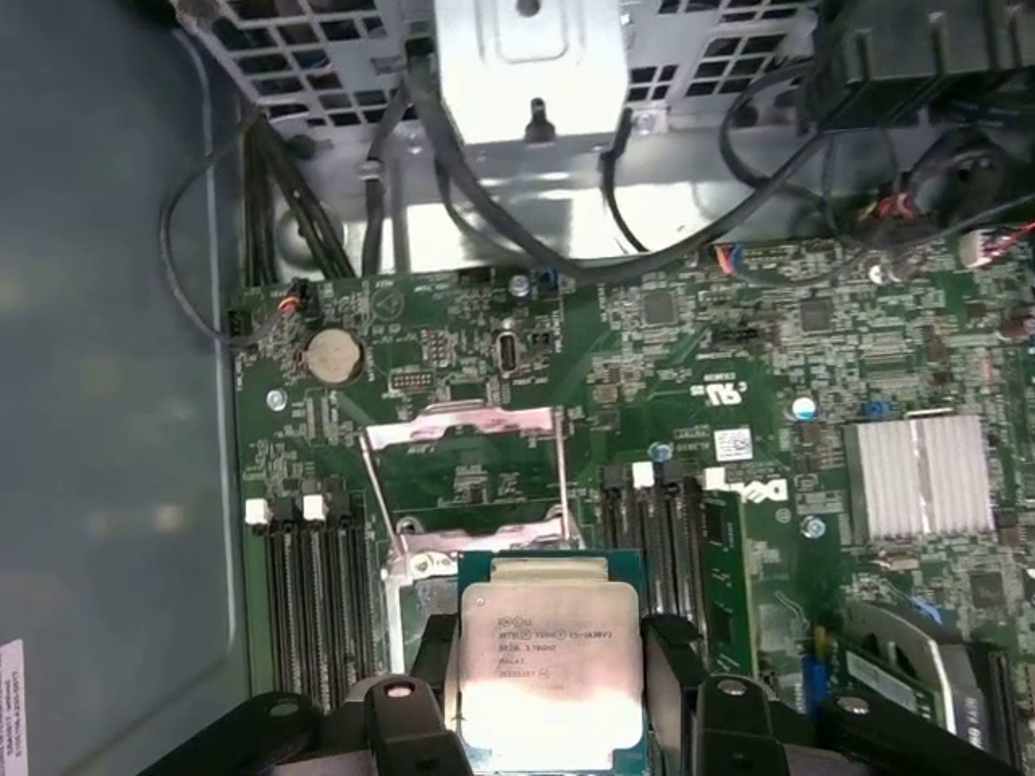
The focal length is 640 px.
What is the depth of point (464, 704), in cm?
15.0
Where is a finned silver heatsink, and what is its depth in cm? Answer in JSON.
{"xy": [917, 469], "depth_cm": 22.5}
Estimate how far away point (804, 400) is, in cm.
23.0
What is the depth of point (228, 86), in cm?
25.1
